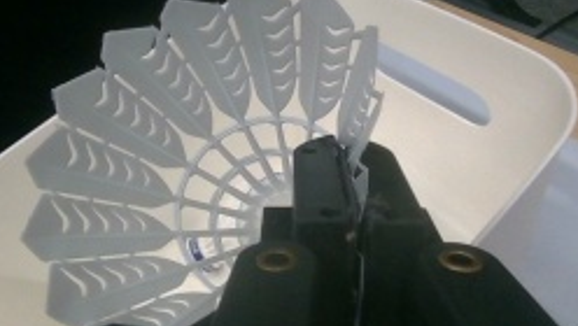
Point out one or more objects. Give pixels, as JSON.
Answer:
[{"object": "open cone", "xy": [194, 164]}]

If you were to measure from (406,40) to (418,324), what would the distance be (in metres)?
0.214

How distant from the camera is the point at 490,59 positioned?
0.743ft

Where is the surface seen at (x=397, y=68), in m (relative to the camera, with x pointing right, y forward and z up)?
(0.065, 0.305, 0.057)

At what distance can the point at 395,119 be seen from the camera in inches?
12.39

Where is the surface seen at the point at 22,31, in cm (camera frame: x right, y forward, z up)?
(-56.5, 106.2, 27.9)

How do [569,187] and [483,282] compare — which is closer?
[483,282]

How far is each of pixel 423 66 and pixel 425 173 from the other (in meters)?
0.068

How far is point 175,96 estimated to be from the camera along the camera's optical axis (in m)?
0.166

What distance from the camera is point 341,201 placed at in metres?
0.087

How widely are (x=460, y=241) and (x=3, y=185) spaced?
254mm

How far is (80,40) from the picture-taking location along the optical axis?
115.1cm

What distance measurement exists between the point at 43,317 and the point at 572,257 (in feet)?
1.003

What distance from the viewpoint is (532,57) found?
20.7 centimetres

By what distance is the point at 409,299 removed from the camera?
7.8 cm

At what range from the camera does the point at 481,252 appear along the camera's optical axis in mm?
74

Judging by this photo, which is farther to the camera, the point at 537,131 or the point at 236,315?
the point at 537,131

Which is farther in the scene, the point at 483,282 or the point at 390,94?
the point at 390,94
